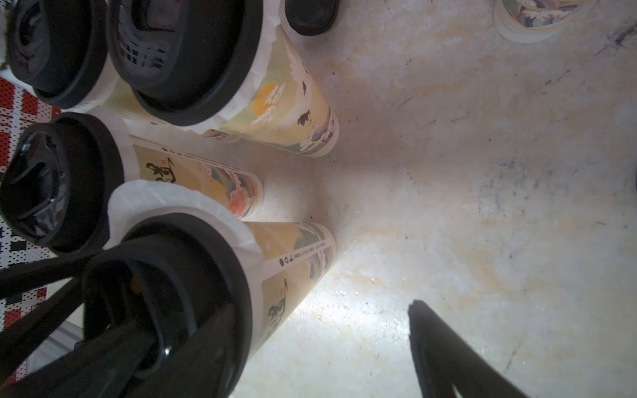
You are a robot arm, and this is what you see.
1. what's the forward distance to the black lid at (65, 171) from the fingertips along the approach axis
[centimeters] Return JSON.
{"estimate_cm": 5.7}
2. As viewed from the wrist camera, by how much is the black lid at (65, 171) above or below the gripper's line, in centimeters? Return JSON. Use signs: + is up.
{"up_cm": 4.2}
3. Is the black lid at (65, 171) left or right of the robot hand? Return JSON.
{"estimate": "left"}
